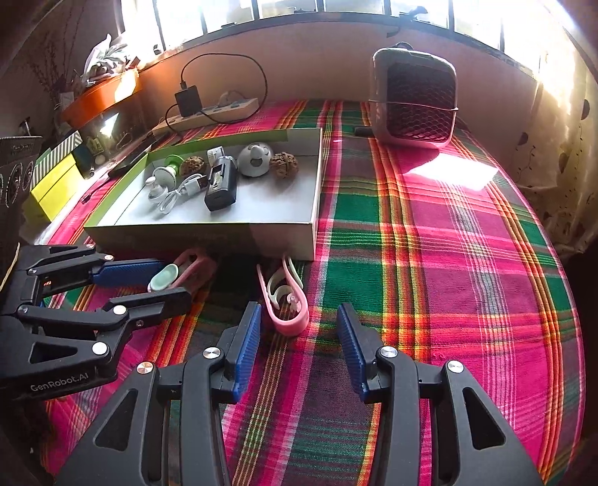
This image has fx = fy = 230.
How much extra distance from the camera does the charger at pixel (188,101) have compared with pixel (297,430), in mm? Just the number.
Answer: 288
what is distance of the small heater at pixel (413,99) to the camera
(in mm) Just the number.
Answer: 198
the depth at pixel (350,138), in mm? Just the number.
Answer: 280
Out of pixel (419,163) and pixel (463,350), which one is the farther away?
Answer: pixel (419,163)
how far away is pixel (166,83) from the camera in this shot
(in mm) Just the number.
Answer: 429
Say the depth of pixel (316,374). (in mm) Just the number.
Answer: 109
